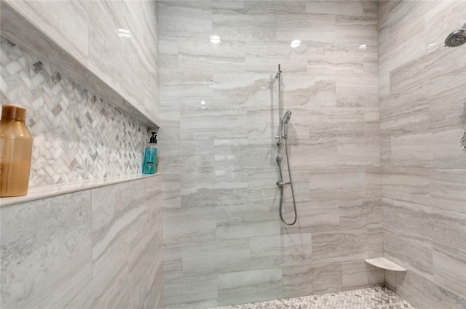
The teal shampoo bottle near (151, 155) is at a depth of 5 feet.
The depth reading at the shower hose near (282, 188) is 6 feet.
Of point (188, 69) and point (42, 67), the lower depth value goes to point (42, 67).
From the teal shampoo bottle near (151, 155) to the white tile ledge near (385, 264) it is 5 feet.
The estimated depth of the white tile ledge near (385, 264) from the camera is 6 feet.
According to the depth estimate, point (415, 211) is 5 feet from the camera.
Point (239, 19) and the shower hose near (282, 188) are 4 feet apart.
